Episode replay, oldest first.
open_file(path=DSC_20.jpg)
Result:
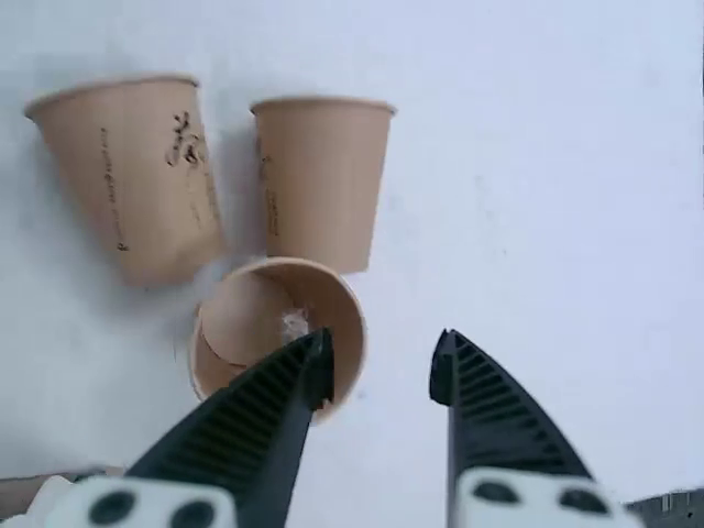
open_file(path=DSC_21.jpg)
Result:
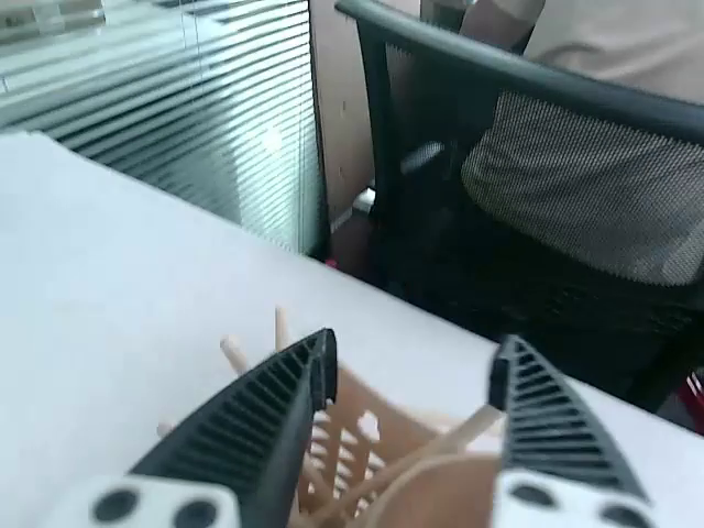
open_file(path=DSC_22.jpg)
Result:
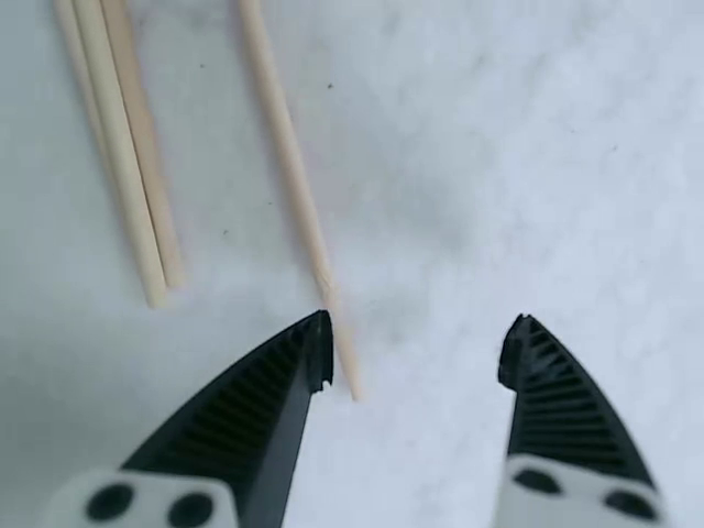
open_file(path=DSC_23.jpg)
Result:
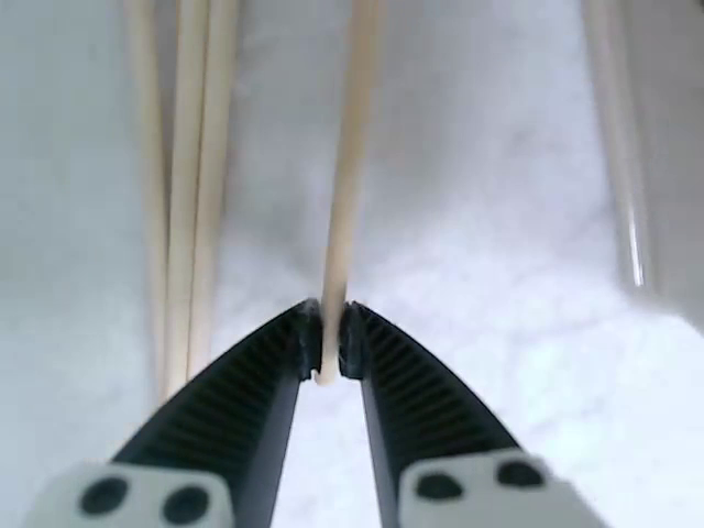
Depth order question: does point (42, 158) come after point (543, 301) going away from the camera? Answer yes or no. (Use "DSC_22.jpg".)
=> No.
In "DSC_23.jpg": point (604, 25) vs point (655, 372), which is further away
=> point (655, 372)
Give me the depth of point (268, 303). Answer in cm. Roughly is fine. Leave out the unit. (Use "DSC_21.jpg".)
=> 43
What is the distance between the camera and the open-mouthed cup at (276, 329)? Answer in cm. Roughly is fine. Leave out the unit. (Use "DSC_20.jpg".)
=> 29
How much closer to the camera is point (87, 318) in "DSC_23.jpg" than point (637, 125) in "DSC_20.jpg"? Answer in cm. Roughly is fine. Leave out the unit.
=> 24
